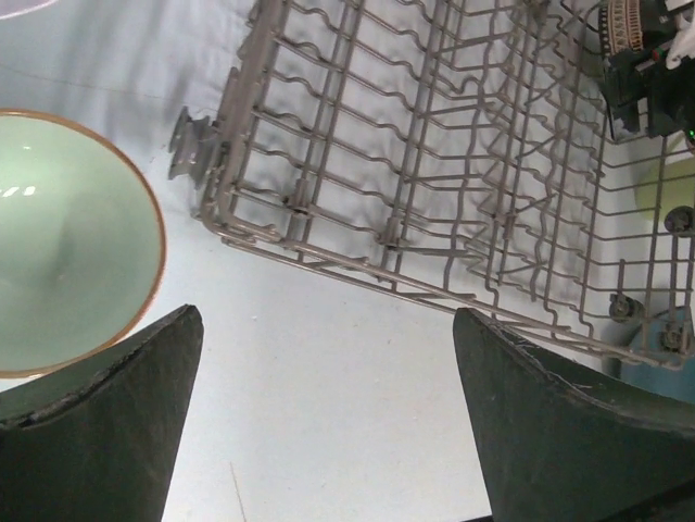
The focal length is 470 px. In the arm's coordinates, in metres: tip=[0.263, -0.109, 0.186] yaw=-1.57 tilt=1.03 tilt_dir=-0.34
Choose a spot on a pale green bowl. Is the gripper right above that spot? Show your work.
Pale green bowl: pixel (10, 245)
Where the gripper would land: (193, 304)
Error right in the image ≈ -0.102 m
Error up in the image ≈ 0.034 m
Image right, in the arm's axes = (cos(yaw), sin(yaw)) = (cos(-1.57), sin(-1.57)) = (0.001, -1.000)
Image up, in the arm's axes = (-sin(yaw), cos(yaw)) = (1.000, 0.001)
Move = error right × image right + error up × image up = -0.102 × (0.001, -1.000) + 0.034 × (1.000, 0.001) = (0.034, 0.102) m
Target = tip + move = (0.263, -0.109) + (0.034, 0.102) = (0.297, -0.007) m
Length of the move = √(0.034² + 0.102²) = 0.108 m
Lined up (within 0.02 m)? 0.108 ≥ 0.02, so no
